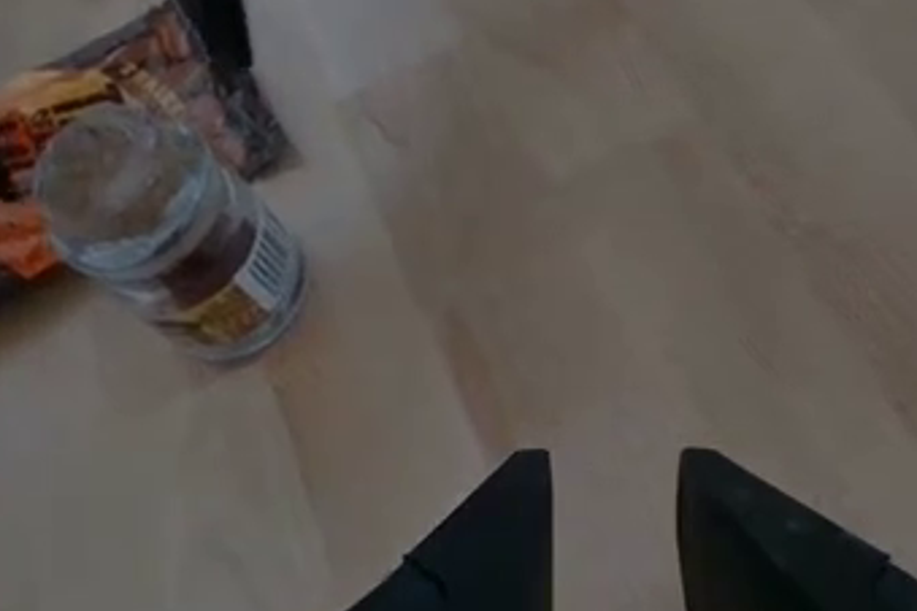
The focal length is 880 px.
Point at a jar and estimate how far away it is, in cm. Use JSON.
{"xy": [163, 228], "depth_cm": 18.2}
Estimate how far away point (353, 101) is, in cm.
25.6
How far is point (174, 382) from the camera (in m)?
0.229
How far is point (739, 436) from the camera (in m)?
0.197
